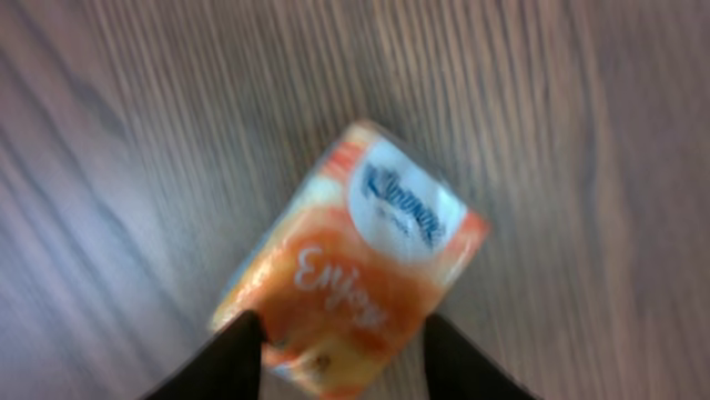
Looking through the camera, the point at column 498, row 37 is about 12.3 cm away.
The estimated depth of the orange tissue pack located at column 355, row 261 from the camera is 9.5 cm.
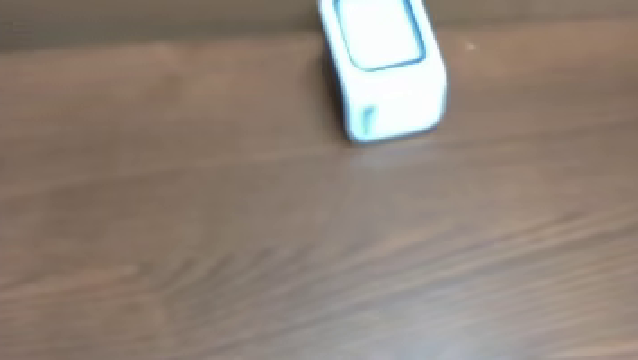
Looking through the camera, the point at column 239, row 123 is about 55.0 cm away.
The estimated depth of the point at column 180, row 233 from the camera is 48.1 cm.
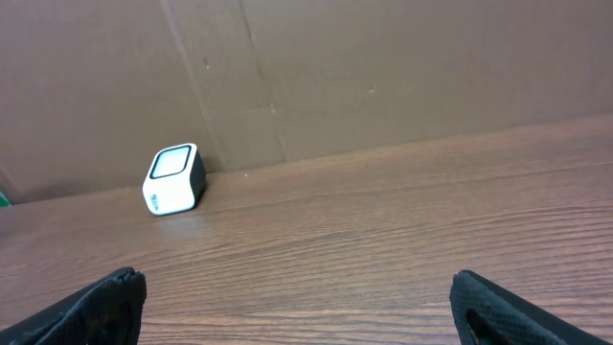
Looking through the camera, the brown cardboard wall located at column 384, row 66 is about 54.7 cm away.
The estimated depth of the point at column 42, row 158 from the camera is 76.2 cm.
